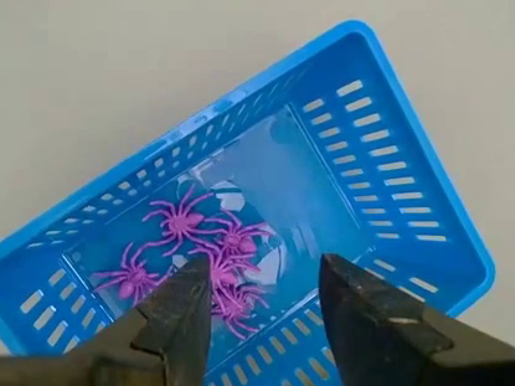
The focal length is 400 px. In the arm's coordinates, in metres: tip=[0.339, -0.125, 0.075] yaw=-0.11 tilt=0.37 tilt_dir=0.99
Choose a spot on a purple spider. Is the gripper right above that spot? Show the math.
Purple spider: at (181, 221)
Where the gripper would land: (218, 247)
Gap right in the image: about -0.016 m
Gap up in the image: about 0.012 m
Image right, in the arm's axes = (cos(yaw), sin(yaw)) = (cos(-0.11), sin(-0.11)) = (0.994, -0.110)
Image up, in the arm's axes = (-sin(yaw), cos(yaw)) = (0.110, 0.994)
Move = gap right * image right + gap up * image up = -0.016 * (0.994, -0.110) + 0.012 * (0.110, 0.994) = (-0.015, 0.014) m
Target = tip + move = (0.339, -0.125) + (-0.015, 0.014) = (0.324, -0.111) m
Length of the move = sqrt((-0.015)^2 + 0.014^2) = 0.021 m
Lined up (within 0.02 m)? 0.021 >= 0.02, so no
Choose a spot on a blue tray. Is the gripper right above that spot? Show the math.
Blue tray: at (308, 150)
Where the gripper would land: (218, 247)
Gap right in the image: about 0.042 m
Gap up in the image: about 0.045 m
Image right, in the arm's axes = (cos(yaw), sin(yaw)) = (cos(-0.11), sin(-0.11)) = (0.994, -0.110)
Image up, in the arm's axes = (-sin(yaw), cos(yaw)) = (0.110, 0.994)
Move = gap right * image right + gap up * image up = 0.042 * (0.994, -0.110) + 0.045 * (0.110, 0.994) = (0.047, 0.040) m
Target = tip + move = (0.339, -0.125) + (0.047, 0.040) = (0.386, -0.085) m
Length of the move = sqrt(0.047^2 + 0.040^2) = 0.062 m
Lined up (within 0.02 m)? 0.062 >= 0.02, so no
